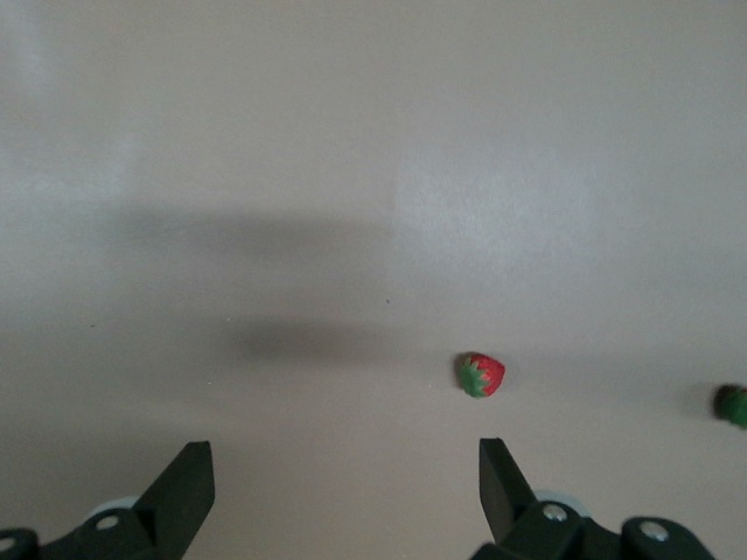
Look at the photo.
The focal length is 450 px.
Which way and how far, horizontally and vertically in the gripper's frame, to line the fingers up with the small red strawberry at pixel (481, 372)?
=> 0.089 metres to the right, 0.025 metres down
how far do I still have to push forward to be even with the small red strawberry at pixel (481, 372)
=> about 0.162 metres
